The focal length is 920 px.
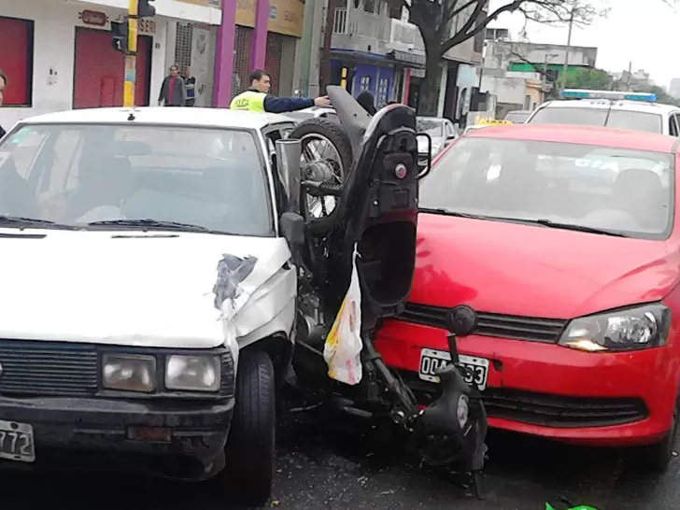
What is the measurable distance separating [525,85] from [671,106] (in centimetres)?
5908

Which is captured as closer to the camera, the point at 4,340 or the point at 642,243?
the point at 4,340

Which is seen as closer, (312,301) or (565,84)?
(312,301)

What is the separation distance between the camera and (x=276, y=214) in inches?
173

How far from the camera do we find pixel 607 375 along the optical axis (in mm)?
4146

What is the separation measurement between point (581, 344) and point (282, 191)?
1.62m

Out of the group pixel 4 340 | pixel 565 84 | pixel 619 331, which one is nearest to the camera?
pixel 4 340

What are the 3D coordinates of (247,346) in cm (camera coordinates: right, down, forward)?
(-38, 37, 372)

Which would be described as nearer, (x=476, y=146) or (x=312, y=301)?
(x=312, y=301)

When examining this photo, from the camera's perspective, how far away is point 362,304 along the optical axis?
4.27m

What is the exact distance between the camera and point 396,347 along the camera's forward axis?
447cm

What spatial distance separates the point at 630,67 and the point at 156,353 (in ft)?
256

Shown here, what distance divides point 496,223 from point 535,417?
4.27 ft

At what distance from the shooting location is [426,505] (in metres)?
4.02

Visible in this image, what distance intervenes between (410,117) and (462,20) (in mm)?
46040

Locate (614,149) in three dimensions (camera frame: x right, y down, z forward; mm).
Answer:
(1668, -640, 5642)

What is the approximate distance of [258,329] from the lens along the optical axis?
374cm

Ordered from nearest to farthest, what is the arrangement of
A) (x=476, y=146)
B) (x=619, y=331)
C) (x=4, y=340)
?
(x=4, y=340) < (x=619, y=331) < (x=476, y=146)

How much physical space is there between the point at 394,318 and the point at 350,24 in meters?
30.7

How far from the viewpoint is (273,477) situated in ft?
13.1

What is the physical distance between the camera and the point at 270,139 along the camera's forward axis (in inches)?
196

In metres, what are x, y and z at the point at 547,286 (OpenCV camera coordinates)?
(0.99, 0.15, 4.39)

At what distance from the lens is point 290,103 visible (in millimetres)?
7149
